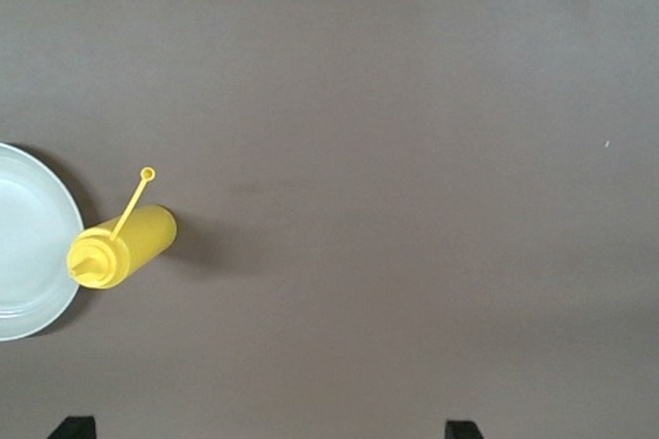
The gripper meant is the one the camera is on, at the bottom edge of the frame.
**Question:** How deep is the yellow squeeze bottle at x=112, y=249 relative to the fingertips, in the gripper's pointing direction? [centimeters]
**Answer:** 27.5 cm

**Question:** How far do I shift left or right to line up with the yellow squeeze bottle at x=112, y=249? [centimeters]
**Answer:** 13.5 cm left

